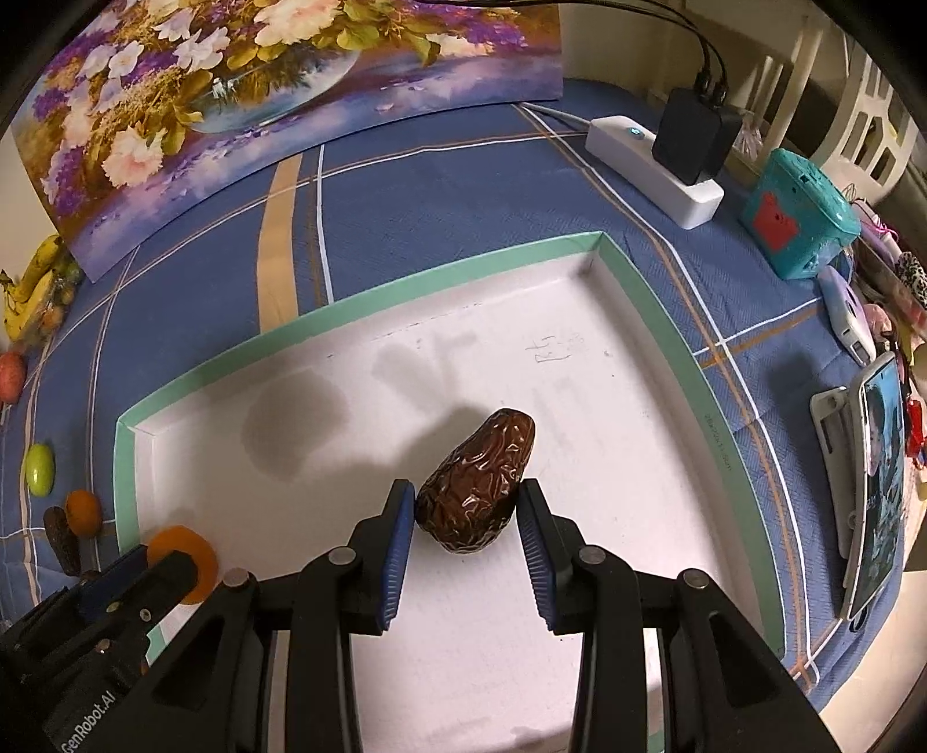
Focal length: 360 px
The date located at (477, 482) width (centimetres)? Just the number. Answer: 3
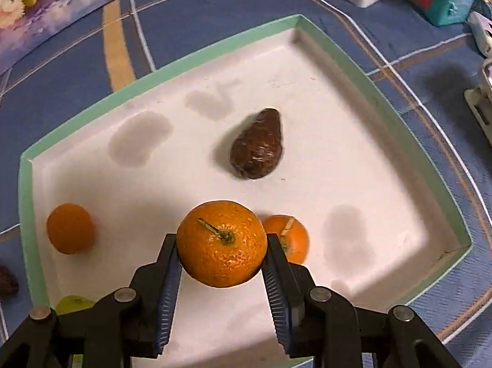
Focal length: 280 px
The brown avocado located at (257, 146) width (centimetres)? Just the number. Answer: 3
